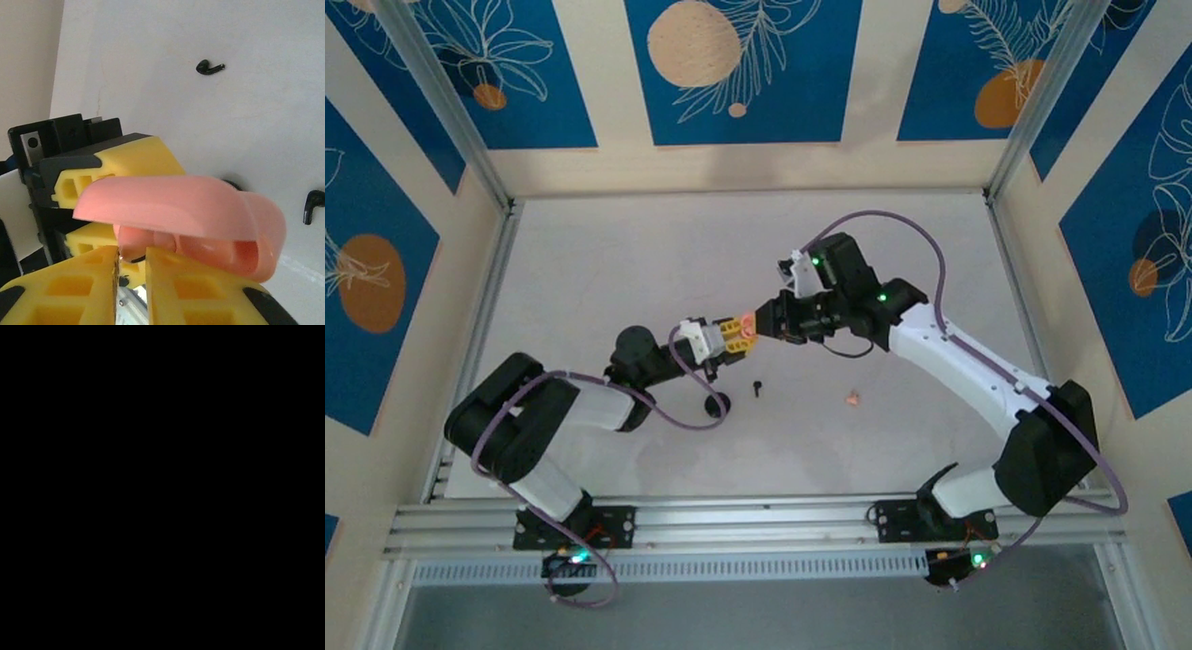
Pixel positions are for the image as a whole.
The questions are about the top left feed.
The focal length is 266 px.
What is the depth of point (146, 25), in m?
0.376
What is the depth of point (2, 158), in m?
0.667
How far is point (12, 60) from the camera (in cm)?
60.3
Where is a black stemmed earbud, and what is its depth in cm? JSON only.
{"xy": [204, 68], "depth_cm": 29.9}
